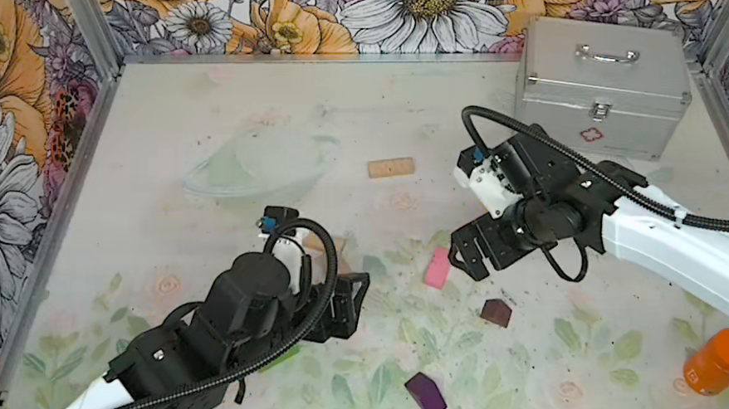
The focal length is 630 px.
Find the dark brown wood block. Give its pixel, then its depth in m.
(495, 309), 0.895 m
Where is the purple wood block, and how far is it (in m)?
(425, 392), 0.833 m
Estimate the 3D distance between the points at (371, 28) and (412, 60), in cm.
10.8
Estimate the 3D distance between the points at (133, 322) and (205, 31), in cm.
56.9
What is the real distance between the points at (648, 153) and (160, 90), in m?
0.901
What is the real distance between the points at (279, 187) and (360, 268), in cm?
20.0
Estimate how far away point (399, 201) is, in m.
1.032
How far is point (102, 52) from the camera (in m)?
1.231
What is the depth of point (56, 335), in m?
0.886
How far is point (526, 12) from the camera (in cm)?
120.0
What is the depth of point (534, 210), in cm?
69.8
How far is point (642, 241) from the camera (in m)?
0.562
